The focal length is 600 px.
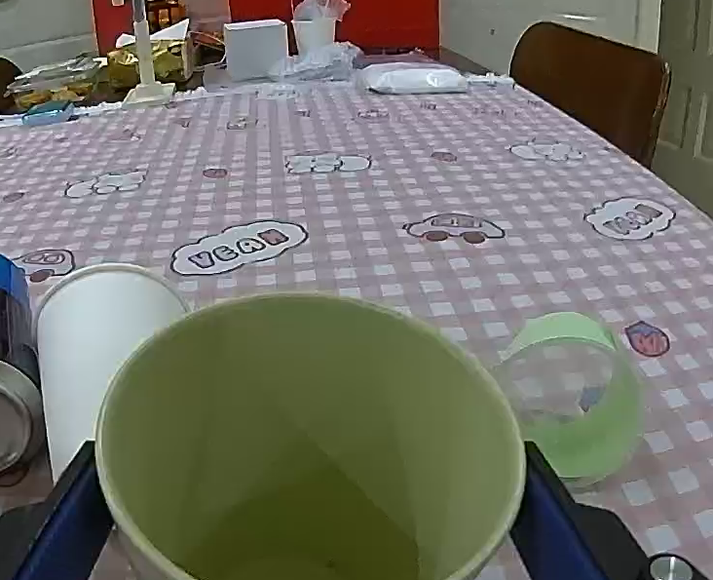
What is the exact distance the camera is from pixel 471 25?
1298 millimetres

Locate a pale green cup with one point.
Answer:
(310, 495)

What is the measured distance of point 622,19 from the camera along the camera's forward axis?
1321 millimetres

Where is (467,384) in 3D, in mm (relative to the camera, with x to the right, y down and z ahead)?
(22, 19, 118)

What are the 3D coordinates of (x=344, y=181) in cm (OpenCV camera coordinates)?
(-1.0, -9.0, 49.7)

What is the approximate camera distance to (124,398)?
0.341ft

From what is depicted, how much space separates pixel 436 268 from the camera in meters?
0.37

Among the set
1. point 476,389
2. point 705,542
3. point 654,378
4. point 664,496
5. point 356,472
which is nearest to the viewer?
point 476,389

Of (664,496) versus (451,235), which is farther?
(451,235)

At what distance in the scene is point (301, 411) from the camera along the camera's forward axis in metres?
0.14

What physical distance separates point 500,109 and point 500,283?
421 mm

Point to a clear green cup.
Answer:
(574, 398)

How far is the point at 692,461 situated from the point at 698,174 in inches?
91.05

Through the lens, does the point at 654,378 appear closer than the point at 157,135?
Yes

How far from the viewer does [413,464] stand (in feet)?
0.44

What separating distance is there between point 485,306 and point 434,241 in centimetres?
8.3

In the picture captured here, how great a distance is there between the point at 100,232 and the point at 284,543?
1.114 ft

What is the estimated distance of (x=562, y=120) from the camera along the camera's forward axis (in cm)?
67.0

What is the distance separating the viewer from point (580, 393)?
22.6 centimetres
